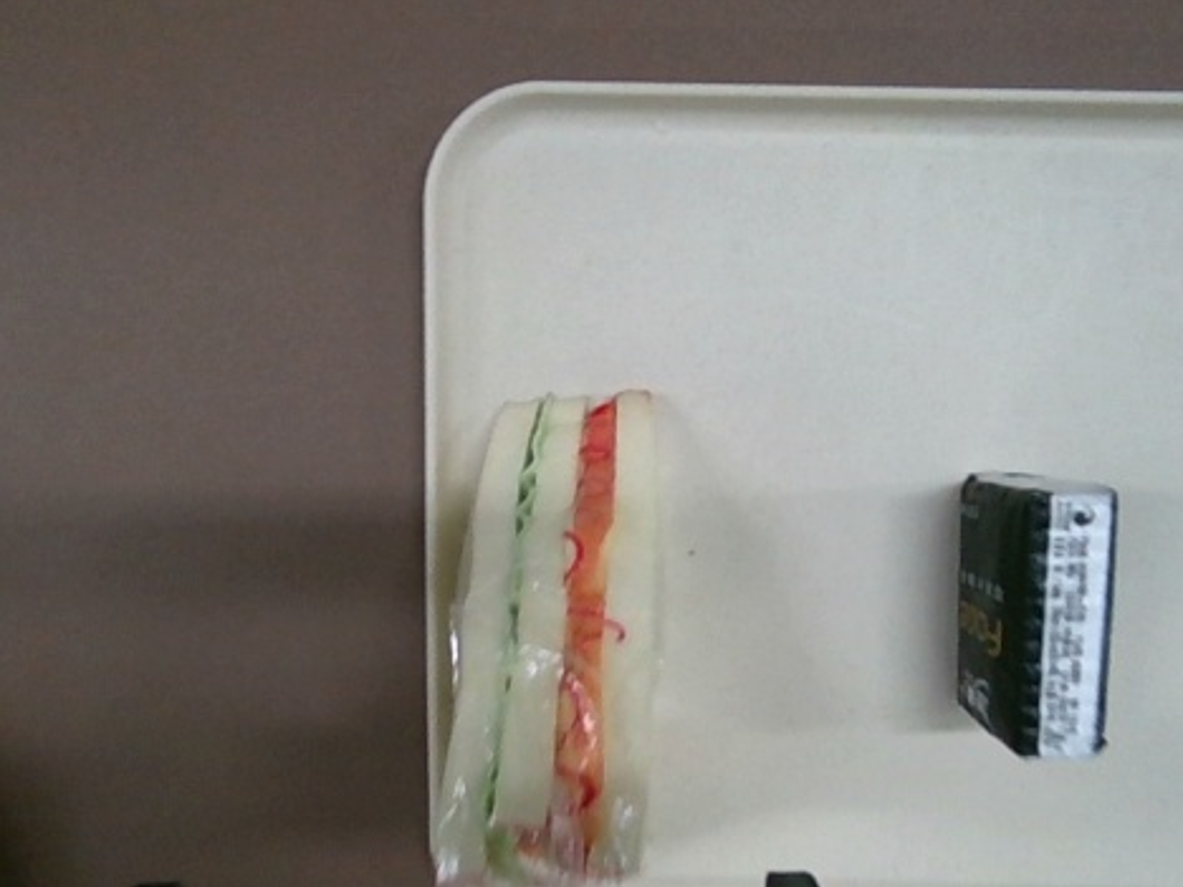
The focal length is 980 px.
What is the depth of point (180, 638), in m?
0.322
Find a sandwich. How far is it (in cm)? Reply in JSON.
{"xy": [552, 660], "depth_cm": 24.4}
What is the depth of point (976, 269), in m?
0.295
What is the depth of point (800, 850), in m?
0.326
